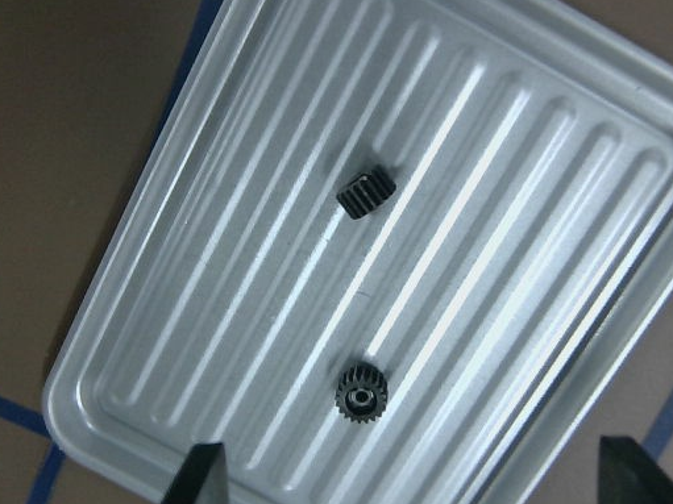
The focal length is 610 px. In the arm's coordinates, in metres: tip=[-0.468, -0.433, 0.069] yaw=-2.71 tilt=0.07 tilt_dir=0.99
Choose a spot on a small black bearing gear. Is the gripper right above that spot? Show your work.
Small black bearing gear: pixel (362, 386)
Spot straight below the gripper: (405, 342)
Gap right in the picture ≈ -0.017 m
Gap up in the picture ≈ -0.016 m
Picture right, in the arm's axes = (cos(yaw), sin(yaw)) = (cos(-2.71), sin(-2.71)) = (-0.908, -0.418)
Picture up, in the arm's axes = (-sin(yaw), cos(yaw)) = (0.418, -0.908)
Move = gap right × picture right + gap up × picture up = -0.017 × (-0.908, -0.418) + (-0.016) × (0.418, -0.908) = (0.009, 0.022) m
Target = tip + move = (-0.468, -0.433) + (0.009, 0.022) = (-0.459, -0.411) m
Distance to move = √(0.009² + 0.022²) = 0.024 m
Lined up (within 0.02 m)? 0.024 ≥ 0.02, so no
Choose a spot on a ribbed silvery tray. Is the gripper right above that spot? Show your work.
Ribbed silvery tray: pixel (566, 169)
Spot straight below the gripper: (405, 342)
Gap right in the picture ≈ 0.062 m
Gap up in the picture ≈ 0.070 m
Picture right, in the arm's axes = (cos(yaw), sin(yaw)) = (cos(-2.71), sin(-2.71)) = (-0.908, -0.418)
Picture up, in the arm's axes = (-sin(yaw), cos(yaw)) = (0.418, -0.908)
Move = gap right × picture right + gap up × picture up = 0.062 × (-0.908, -0.418) + 0.070 × (0.418, -0.908) = (-0.027, -0.089) m
Target = tip + move = (-0.468, -0.433) + (-0.027, -0.089) = (-0.495, -0.522) m
Distance to move = √((-0.027)² + (-0.089)²) = 0.093 m
Lined up (within 0.02 m)? 0.093 ≥ 0.02, so no
